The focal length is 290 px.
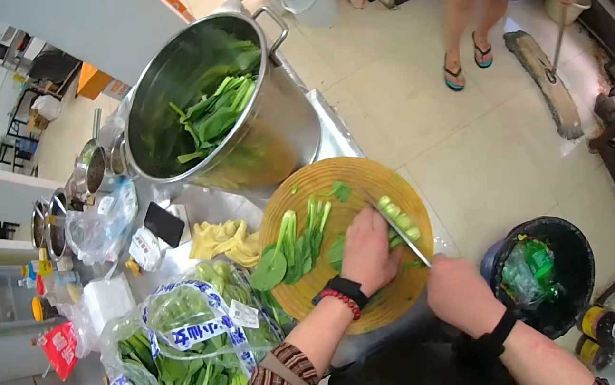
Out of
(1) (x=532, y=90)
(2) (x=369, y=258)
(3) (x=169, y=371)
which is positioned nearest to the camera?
(2) (x=369, y=258)

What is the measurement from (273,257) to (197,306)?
0.206 metres

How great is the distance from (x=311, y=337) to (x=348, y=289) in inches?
3.61

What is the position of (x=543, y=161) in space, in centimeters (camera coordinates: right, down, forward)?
(119.5, -18.7, 112.9)

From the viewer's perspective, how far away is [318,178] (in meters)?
0.577

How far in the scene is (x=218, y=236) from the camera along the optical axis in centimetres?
66.9

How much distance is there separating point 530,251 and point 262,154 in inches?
43.41

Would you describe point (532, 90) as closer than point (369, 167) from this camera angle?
No

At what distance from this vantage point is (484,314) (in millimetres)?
275

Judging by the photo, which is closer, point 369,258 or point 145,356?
point 369,258

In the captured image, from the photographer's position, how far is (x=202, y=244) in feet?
2.301

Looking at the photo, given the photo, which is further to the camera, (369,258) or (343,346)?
(343,346)

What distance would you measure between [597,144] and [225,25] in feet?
5.985

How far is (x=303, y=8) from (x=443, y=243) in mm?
1476

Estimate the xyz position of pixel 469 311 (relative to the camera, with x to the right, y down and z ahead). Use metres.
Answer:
(0.193, 0.141, 0.289)

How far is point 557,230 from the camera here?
2.370 ft

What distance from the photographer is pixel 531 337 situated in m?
0.230

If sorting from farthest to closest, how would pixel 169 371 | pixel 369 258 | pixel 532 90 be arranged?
pixel 532 90 > pixel 169 371 > pixel 369 258

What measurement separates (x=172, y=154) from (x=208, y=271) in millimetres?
297

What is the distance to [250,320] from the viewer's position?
548mm

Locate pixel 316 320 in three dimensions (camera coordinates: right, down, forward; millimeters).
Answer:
(9, 179, 384)

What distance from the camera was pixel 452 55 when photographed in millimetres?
1249

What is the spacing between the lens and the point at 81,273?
0.944 metres
